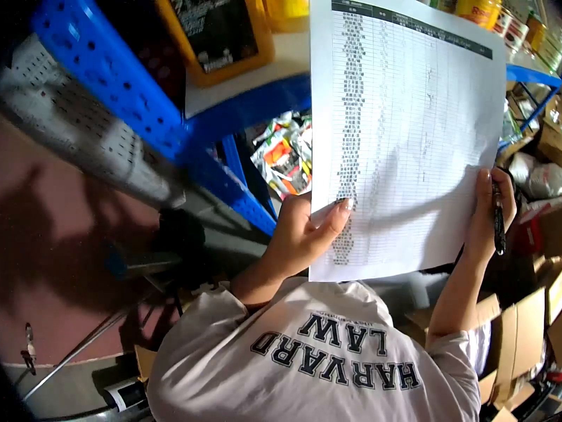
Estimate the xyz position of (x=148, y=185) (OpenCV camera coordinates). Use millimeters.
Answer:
(-827, -159, 1160)

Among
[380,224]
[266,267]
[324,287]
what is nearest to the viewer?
[380,224]

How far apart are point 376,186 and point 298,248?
0.301ft

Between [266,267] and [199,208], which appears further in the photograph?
[199,208]

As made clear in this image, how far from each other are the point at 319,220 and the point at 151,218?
50.51 inches

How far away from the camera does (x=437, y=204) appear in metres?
0.18

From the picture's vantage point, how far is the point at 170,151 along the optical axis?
23.7cm

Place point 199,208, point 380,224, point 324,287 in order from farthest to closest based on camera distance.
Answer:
point 199,208
point 324,287
point 380,224

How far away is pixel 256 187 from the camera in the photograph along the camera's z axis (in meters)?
0.68

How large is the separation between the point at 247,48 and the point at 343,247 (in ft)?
0.77

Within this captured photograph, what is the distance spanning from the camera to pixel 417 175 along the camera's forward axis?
0.568ft

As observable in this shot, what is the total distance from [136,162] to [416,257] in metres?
1.28

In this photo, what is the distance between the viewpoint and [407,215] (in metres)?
0.19

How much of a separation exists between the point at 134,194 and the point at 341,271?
50.90 inches

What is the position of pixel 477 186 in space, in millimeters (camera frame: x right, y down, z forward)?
(216, -28, 164)

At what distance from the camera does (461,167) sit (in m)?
0.16

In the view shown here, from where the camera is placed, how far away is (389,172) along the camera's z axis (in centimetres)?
17.8

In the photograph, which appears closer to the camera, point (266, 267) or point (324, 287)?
point (266, 267)

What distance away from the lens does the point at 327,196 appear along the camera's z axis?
189mm

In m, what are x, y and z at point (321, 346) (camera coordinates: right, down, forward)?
(0.044, 0.158, 0.214)

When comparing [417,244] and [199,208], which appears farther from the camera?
[199,208]

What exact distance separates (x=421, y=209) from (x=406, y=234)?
3.0 centimetres

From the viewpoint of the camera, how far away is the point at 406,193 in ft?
0.59
